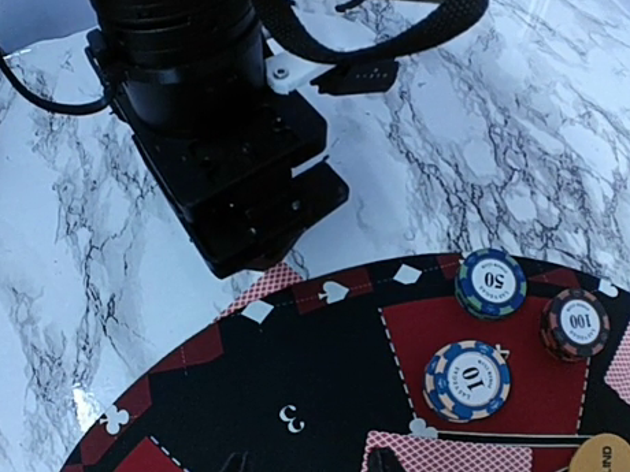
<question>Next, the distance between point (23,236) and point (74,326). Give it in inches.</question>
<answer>3.1 inches</answer>
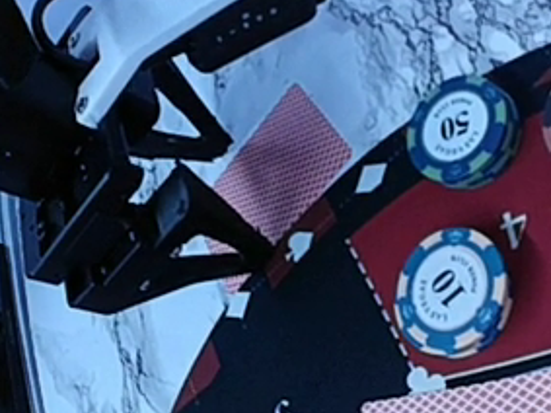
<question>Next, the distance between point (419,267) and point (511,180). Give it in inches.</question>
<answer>1.7 inches</answer>
